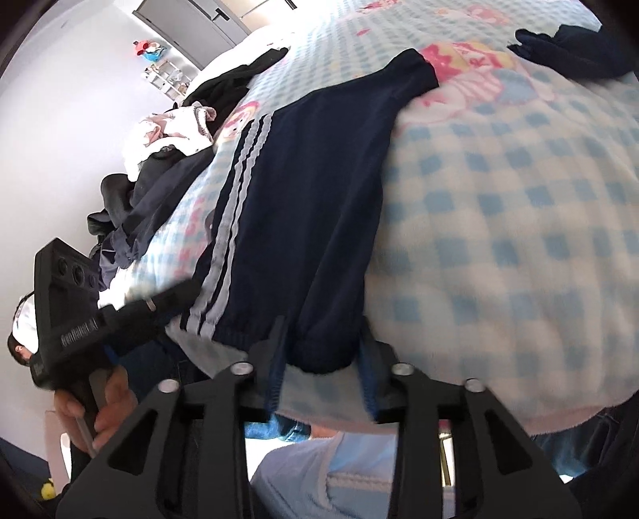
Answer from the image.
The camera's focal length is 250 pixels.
pixel 240,310 z-depth (inches) = 6
depth of pixel 456,98 (inches) = 6
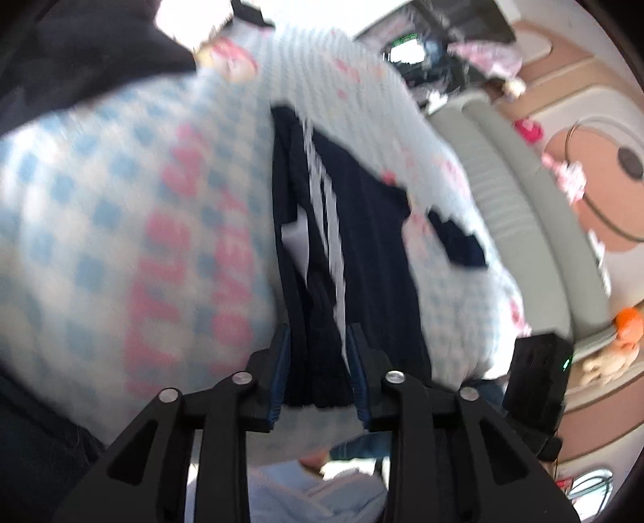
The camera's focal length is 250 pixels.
pixel 488,121 z-depth (inches) = 39
depth of pixel 372,381 (inches) = 3
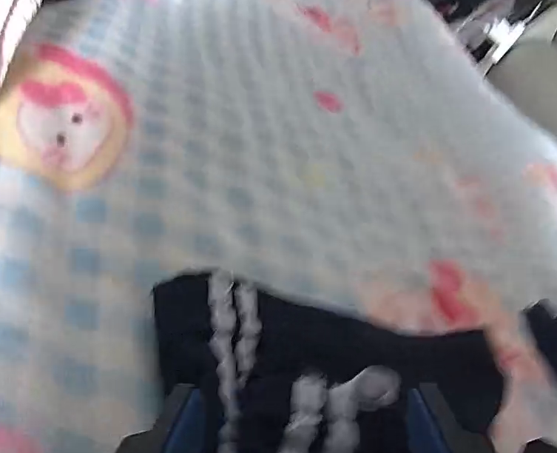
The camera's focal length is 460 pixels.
pixel 222,224 z-depth (inches) = 9
depth of pixel 243,244 (inches) = 9
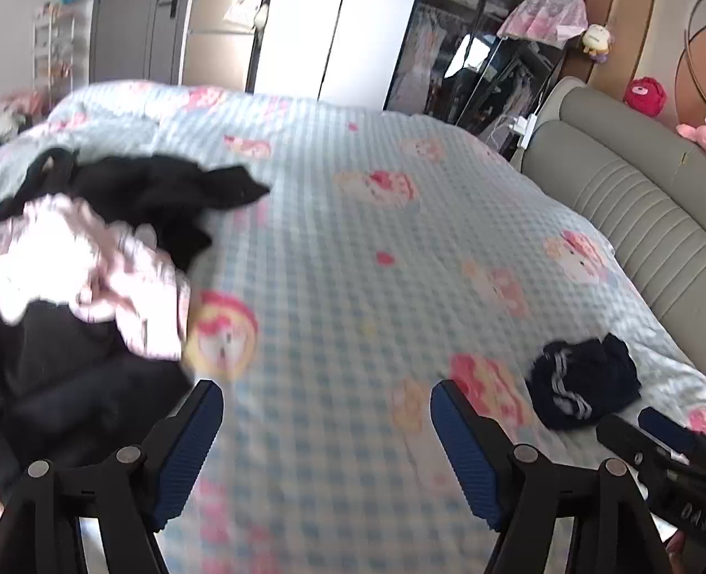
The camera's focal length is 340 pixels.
pixel 240,47 z-depth (inches) = 65
depth of pixel 454,86 (inches) = 73
